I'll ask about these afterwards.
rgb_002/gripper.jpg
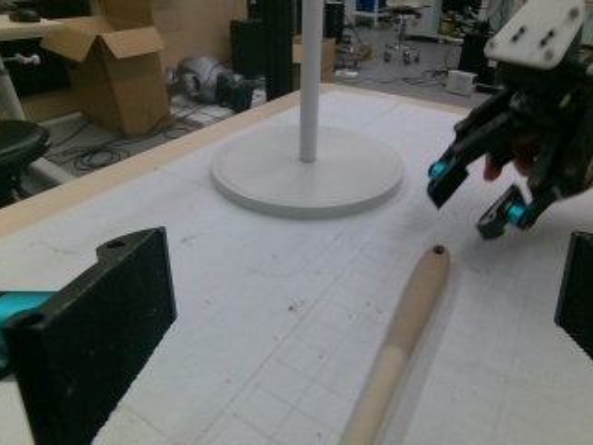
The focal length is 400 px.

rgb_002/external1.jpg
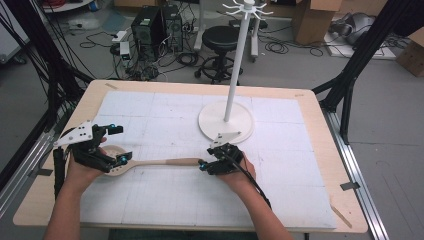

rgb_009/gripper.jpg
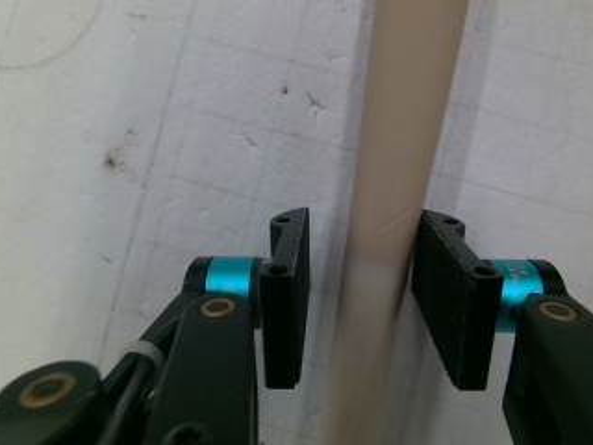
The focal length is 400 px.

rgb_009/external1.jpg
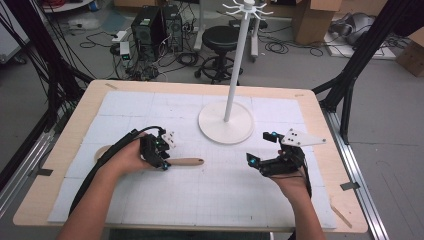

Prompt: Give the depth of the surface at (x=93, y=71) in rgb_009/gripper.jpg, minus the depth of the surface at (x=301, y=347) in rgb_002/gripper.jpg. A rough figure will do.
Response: -5 inches.

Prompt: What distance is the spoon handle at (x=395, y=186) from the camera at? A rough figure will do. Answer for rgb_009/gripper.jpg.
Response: About 3 inches.

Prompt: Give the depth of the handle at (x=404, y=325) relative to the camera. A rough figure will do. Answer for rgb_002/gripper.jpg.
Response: About 9 inches.

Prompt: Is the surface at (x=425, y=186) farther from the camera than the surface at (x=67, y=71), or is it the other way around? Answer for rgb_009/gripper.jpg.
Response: The surface at (x=67, y=71).

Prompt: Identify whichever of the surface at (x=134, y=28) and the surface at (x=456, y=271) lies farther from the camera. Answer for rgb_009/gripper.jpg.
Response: The surface at (x=134, y=28).

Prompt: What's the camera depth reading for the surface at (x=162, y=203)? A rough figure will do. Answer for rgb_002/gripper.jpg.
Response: About 15 inches.

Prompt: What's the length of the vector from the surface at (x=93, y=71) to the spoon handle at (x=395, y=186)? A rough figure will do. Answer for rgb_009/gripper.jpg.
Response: About 4 inches.

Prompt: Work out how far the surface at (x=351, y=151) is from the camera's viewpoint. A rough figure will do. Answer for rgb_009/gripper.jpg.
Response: About 4 inches.

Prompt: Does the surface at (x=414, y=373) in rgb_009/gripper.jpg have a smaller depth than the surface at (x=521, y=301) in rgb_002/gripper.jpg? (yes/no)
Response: Yes.

